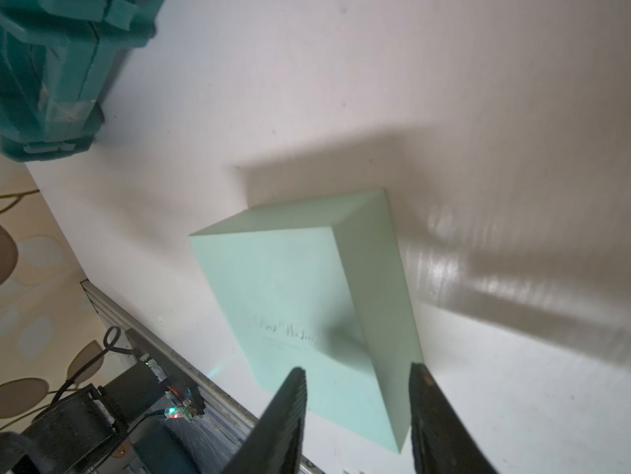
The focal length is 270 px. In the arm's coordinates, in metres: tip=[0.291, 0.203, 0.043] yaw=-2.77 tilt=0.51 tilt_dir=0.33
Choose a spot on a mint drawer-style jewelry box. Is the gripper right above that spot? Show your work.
Mint drawer-style jewelry box: at (288, 296)
Where the gripper would land: (355, 375)
Error right in the image ≈ -0.028 m
Error up in the image ≈ 0.024 m
Image right, in the arm's axes = (cos(yaw), sin(yaw)) = (cos(-2.77), sin(-2.77)) = (-0.932, -0.363)
Image up, in the arm's axes = (-sin(yaw), cos(yaw)) = (0.363, -0.932)
Move = error right × image right + error up × image up = -0.028 × (-0.932, -0.363) + 0.024 × (0.363, -0.932) = (0.035, -0.012) m
Target = tip + move = (0.291, 0.203) + (0.035, -0.012) = (0.326, 0.191) m
Length of the move = √(0.035² + (-0.012)²) = 0.037 m
Lined up (within 0.02 m)? 0.037 ≥ 0.02, so no
